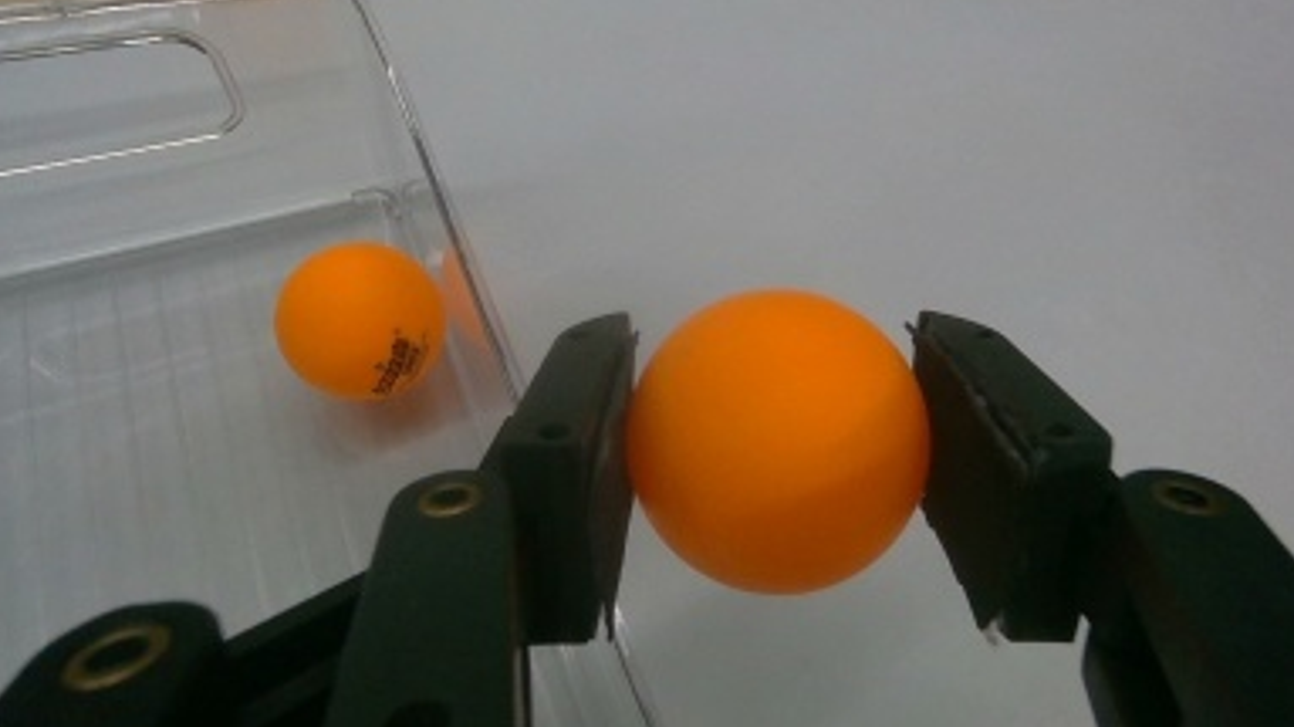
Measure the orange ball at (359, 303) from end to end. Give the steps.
True size ≈ 3.7 cm
Opposite edges: (359, 245), (359, 397)
Size in pixels = 397 - 245 = 152 px
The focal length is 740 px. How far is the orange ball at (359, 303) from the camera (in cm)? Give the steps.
Distance from the camera = focal length · true size / size in pixels = 740 · 3.7 / 152 = 18.0 cm
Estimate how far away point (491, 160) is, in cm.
25.7
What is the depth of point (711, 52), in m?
0.306
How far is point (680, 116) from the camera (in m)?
0.284
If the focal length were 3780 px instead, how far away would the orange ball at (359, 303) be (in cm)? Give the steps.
Distance from the camera = focal length · true size / size in pixels = 3780 · 3.7 / 152 = 92.0 cm
